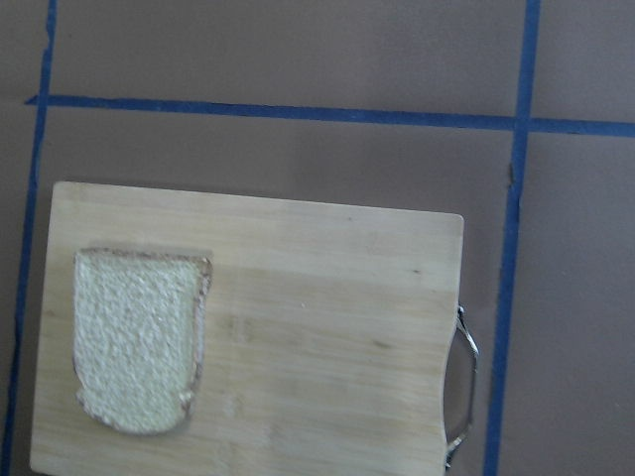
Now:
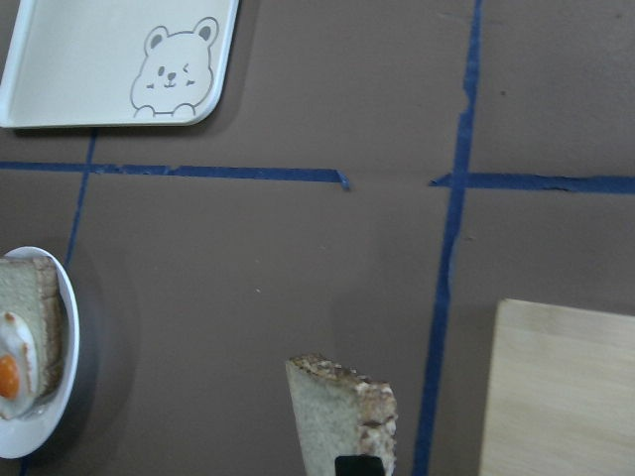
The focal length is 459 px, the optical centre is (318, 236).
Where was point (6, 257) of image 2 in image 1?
out of view
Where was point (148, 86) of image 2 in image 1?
out of view
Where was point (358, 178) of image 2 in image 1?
out of view
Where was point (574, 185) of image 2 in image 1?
[109, 104]
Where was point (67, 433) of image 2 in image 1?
out of view
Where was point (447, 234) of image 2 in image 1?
[35, 140]
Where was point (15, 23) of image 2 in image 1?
out of view
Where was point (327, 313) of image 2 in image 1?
out of view
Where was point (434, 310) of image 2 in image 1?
[27, 196]
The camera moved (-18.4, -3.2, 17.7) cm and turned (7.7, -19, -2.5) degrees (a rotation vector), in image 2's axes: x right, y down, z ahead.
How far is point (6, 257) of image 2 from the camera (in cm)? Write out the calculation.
Same point in image 1: out of view, so can't triangulate
Depth ≈ 47.9 cm
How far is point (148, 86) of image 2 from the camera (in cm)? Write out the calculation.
Same point in image 1: out of view, so can't triangulate
Depth ≈ 46.8 cm
